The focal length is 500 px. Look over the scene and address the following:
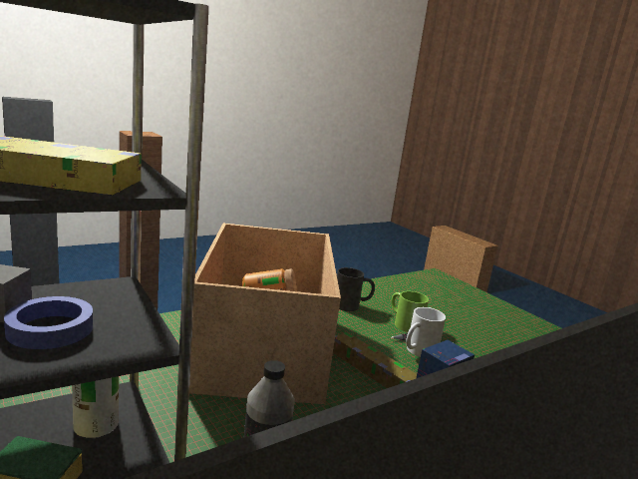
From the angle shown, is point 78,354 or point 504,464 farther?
point 504,464

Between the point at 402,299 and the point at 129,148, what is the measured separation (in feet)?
4.72

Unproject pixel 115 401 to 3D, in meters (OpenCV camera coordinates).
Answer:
(-0.315, 0.250, 0.774)

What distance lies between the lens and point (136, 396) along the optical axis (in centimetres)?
87.7

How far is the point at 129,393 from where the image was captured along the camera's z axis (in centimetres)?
88.3

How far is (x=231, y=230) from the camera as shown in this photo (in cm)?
122.1

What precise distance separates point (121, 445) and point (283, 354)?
0.976 ft

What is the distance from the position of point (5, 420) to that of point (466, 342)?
0.98 meters

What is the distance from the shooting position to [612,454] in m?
1.09

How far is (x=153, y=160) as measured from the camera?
2205 mm

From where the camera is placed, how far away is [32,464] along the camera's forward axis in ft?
2.15

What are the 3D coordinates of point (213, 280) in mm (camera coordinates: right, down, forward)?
(-231, 91, 1101)

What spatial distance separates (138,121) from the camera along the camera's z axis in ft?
2.54

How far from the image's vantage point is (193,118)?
55.0cm

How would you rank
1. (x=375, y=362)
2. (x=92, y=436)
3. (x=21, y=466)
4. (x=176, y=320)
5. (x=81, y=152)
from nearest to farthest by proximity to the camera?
1. (x=81, y=152)
2. (x=21, y=466)
3. (x=92, y=436)
4. (x=375, y=362)
5. (x=176, y=320)

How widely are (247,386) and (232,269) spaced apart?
0.39 meters

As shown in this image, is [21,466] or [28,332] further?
[21,466]
